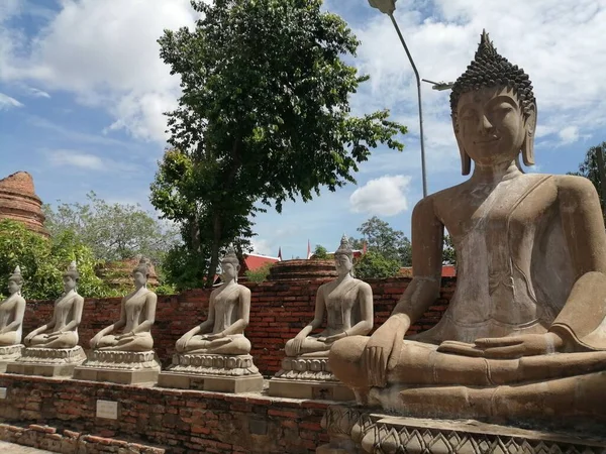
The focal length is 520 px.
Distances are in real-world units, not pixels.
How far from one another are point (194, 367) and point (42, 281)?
33.0 ft

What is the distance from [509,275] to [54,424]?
6.80 m

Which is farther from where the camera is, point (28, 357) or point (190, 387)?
point (28, 357)

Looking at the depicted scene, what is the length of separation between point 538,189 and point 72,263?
27.3 ft

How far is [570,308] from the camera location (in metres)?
3.27

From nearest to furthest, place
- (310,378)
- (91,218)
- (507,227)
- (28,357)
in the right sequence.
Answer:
(507,227) < (310,378) < (28,357) < (91,218)

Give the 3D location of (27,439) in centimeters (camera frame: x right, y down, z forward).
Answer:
(-394, 304, 739)

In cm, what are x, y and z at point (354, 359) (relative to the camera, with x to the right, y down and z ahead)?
(35, 91, 353)

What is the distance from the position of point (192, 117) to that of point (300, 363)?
13.1m

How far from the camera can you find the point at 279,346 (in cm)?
784

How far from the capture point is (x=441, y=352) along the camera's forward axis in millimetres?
3393

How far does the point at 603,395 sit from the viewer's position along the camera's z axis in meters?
2.68

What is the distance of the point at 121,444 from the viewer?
6449 mm

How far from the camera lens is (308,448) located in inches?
205

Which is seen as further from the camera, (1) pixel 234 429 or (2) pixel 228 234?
(2) pixel 228 234

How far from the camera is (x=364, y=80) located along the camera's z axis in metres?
15.1

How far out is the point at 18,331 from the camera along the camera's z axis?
1008cm

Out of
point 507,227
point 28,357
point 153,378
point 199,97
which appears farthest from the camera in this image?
point 199,97

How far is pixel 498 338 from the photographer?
326 cm

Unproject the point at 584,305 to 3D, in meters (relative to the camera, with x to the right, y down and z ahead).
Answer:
(1.78, 0.49, 3.27)

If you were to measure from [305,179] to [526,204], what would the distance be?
11.3 meters

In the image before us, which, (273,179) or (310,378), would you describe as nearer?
(310,378)

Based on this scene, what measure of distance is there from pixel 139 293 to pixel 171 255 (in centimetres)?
720
